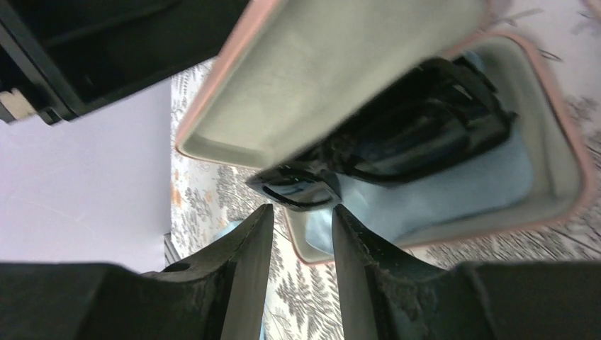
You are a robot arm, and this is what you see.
camera-nearest of the spot at pixel (563, 291) and the spot at pixel (373, 176): the spot at pixel (563, 291)
depth of the black-framed sunglasses at (418, 134): 10.7 cm
depth of the spot at pixel (480, 257): 12.7 cm
distance camera to the spot at pixel (457, 36): 12.5 cm
the spot at pixel (377, 134) depth (from camera): 11.0 cm
